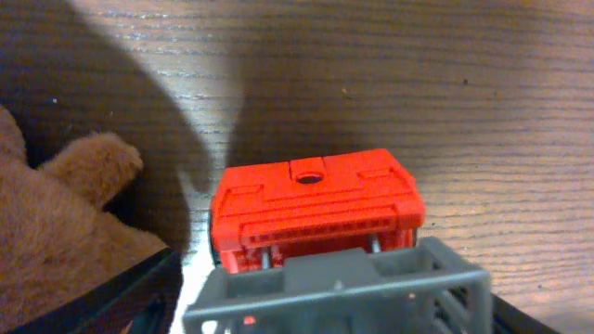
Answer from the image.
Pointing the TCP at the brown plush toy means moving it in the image up.
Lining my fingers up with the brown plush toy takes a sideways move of 0.059m to the left.
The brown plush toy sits 0.079m from the camera.
